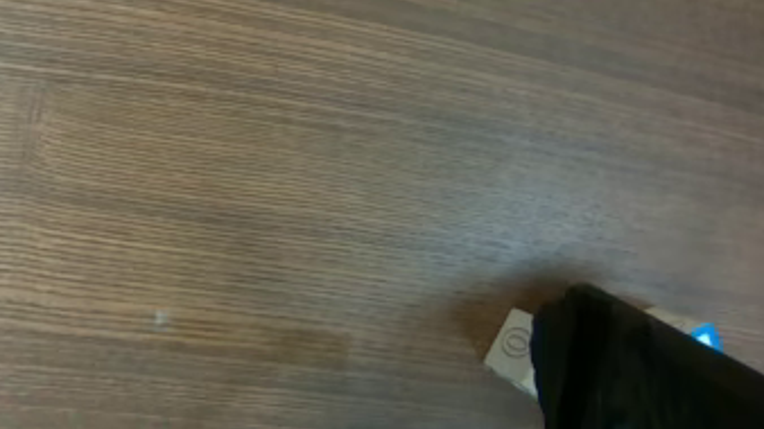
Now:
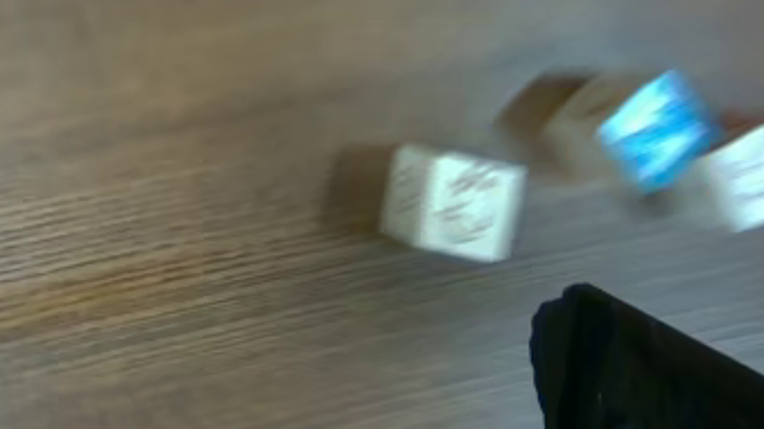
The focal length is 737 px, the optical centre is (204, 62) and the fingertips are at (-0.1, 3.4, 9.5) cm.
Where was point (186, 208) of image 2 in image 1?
[360, 301]
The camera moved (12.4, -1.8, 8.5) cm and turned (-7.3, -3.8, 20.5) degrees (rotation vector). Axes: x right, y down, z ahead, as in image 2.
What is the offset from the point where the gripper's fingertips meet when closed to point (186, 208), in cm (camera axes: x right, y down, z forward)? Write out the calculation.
In image 1: (360, 301)
Lens distortion: small
Corrected for the turn = (360, 301) rotated by (7.3, 3.8, -20.5) degrees = (463, 129)
Parallax in x = 463 - 186 = 277 px
Pixels from centre = 463 - 204 = 259 px
Depth = (focal length · move right - pixels from centre · move ahead) / parallax = (737 · 12.4 - 259 · 8.5) / 277 = (9138.8 - 2201.5) / 277 = 6937.3 / 277 = 25.0 cm
Right of the camera = (x - centre x) · depth / focal length = (186 - 204) · 25.0 / 737 = -0.6 cm
Down from the camera = (y - centre y) · depth / focal length = (208 - 62) · 25.0 / 737 = 5.0 cm
Offset = (right, down, depth) - fingertips = (-0.6, 5.0, 25.0) - (-0.1, 3.4, 9.5) = (-0.5, 1.6, 15.5) cm
Is that point where the fingertips would close? no
